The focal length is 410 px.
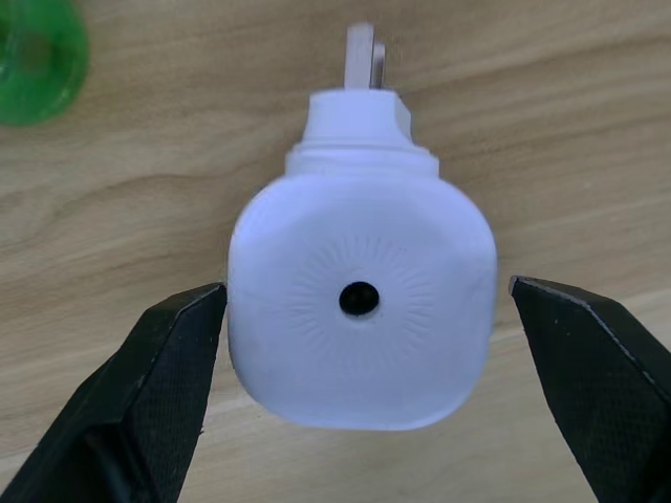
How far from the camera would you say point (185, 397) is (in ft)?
0.24

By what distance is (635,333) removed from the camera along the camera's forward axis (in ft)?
0.22

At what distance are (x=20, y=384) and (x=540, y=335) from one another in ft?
0.48

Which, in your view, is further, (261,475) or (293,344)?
(261,475)

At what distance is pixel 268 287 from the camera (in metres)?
0.09

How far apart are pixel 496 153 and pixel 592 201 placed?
0.03 meters

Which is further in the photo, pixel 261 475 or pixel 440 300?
pixel 261 475

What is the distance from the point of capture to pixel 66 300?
0.12m

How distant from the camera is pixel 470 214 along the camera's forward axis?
0.275 ft

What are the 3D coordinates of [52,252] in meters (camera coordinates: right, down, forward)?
(-0.082, 0.001, 0.117)

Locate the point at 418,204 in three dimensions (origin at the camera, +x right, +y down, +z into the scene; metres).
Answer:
(0.017, -0.009, 0.083)

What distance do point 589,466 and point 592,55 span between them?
105 mm

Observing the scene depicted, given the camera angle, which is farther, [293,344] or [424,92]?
[424,92]

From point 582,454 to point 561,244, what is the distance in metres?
0.06

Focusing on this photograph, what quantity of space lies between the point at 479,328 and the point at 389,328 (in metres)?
0.02

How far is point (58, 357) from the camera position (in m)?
0.12

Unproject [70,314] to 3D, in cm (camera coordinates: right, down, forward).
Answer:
(-7.9, 2.0, 11.9)

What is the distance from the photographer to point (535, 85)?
0.371ft

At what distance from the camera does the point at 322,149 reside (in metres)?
0.09

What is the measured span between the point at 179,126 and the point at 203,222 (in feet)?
0.09

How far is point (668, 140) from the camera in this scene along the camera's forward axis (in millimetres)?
116
